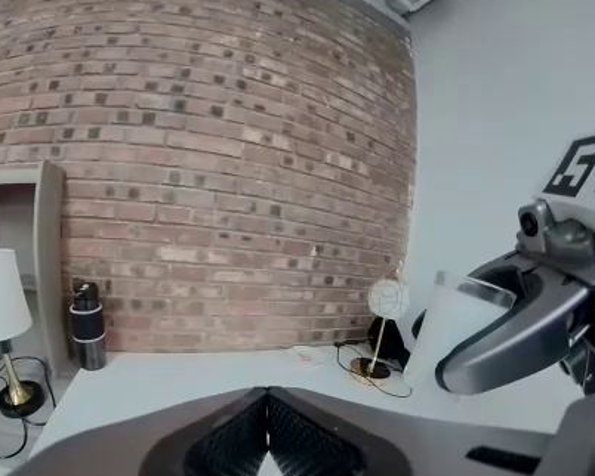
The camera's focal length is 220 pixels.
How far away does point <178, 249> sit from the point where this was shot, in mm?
623 mm
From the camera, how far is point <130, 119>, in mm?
546 mm
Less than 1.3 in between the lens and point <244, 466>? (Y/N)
N
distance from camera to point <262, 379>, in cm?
57.9 cm
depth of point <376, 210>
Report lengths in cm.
97.8 cm
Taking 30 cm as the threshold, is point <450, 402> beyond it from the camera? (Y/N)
Y
